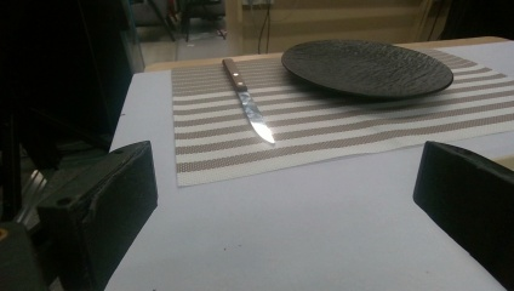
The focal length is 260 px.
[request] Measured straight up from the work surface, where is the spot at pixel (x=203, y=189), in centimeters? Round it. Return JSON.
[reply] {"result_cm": 0}
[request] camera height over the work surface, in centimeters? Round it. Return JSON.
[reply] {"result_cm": 14}
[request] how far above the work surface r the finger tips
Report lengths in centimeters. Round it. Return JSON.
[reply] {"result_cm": 7}
